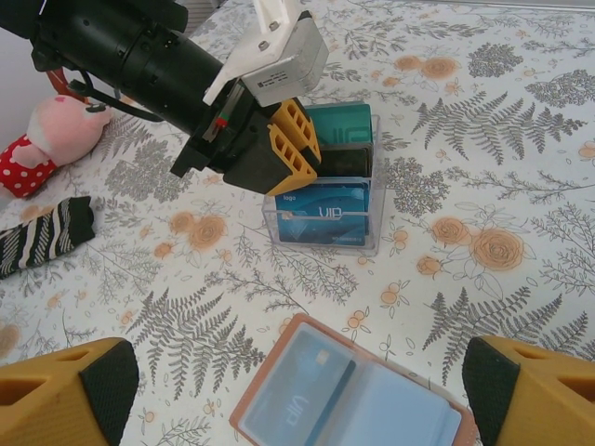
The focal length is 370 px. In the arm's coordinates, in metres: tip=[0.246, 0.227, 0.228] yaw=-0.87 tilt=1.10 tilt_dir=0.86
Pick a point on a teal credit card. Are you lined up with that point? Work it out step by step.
Teal credit card: at (307, 395)
Where the gripper would land if it went straight down: (389, 432)
Gap right in the image ≈ -0.059 m
Gap up in the image ≈ 0.028 m
Image right, in the arm's axes = (cos(yaw), sin(yaw)) = (cos(-0.87), sin(-0.87)) = (0.645, -0.764)
Image up, in the arm's axes = (-sin(yaw), cos(yaw)) = (0.764, 0.645)
Move = gap right × image right + gap up × image up = -0.059 × (0.645, -0.764) + 0.028 × (0.764, 0.645) = (-0.017, 0.063) m
Goal = tip + move = (0.246, 0.227) + (-0.017, 0.063) = (0.229, 0.290) m
Length of the move = √((-0.017)² + 0.063²) = 0.065 m
Lined up (within 0.02 m)? 0.065 ≥ 0.02, so no
